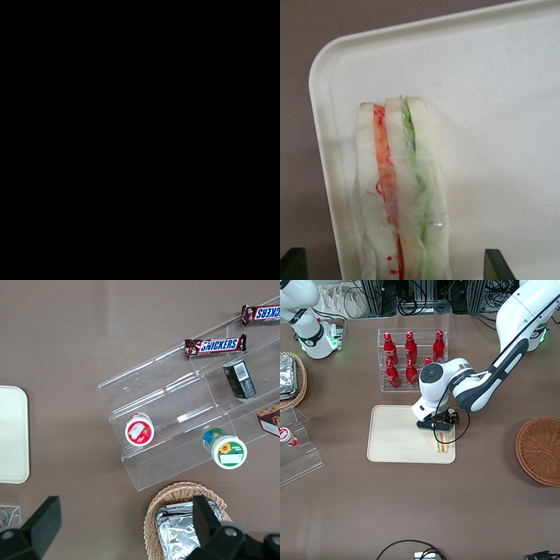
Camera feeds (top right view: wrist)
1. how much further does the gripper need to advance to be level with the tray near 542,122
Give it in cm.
6.2
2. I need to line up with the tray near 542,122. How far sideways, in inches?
3.9 right
